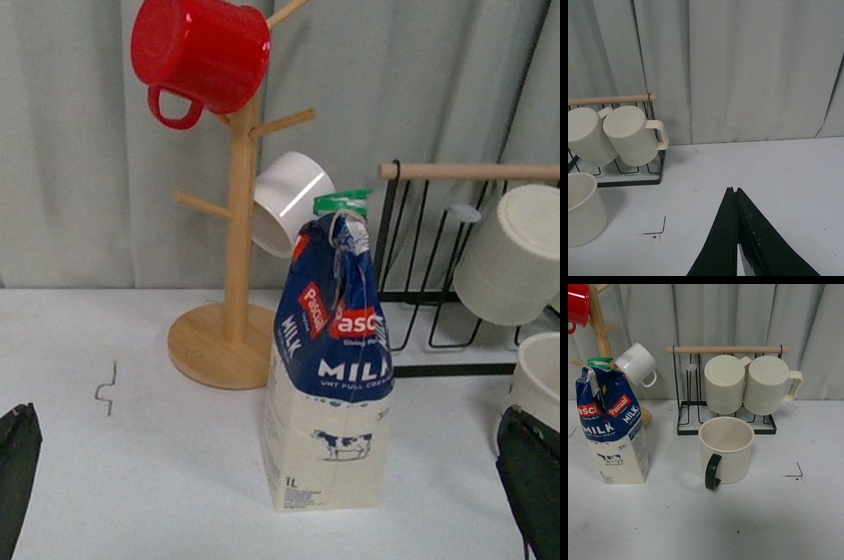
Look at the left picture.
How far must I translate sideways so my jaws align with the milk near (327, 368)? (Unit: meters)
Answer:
0.059 m right
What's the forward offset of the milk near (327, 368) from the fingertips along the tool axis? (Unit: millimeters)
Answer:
175 mm
